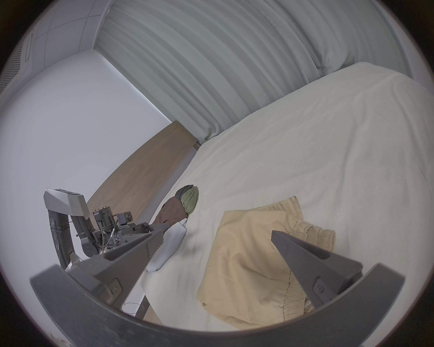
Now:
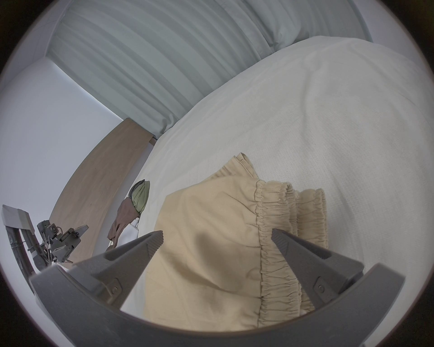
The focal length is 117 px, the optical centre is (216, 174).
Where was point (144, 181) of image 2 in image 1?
[192, 186]
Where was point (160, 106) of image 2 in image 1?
[207, 115]
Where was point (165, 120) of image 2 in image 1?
[210, 128]
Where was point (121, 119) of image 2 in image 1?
[170, 121]
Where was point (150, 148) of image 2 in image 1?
[194, 152]
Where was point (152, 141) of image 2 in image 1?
[196, 146]
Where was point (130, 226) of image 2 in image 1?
[178, 224]
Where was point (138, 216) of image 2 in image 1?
[186, 217]
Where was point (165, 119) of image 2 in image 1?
[211, 128]
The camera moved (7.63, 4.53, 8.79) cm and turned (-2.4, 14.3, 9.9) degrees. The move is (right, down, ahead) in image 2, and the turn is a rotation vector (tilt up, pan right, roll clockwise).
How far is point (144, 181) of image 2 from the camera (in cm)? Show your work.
Same point in image 1: (192, 186)
Lens distortion: too large to triangulate
Estimated depth ≈ 52.9 cm
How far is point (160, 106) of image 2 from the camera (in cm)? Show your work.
Same point in image 1: (207, 115)
Lens distortion: too large to triangulate
Estimated depth ≈ 105.0 cm
